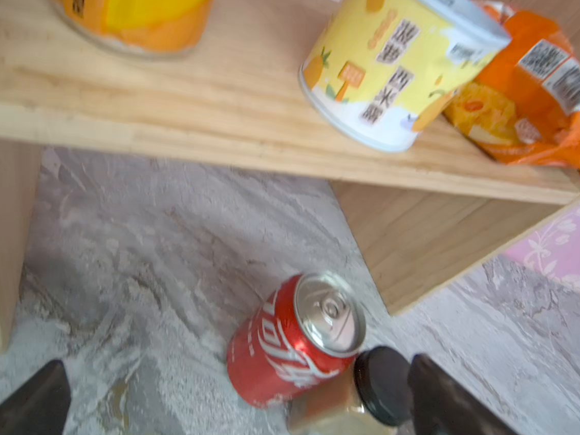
Q: closest to fingertips? the orange snack bag at (521, 111) / the small jar at (350, 412)
A: the small jar
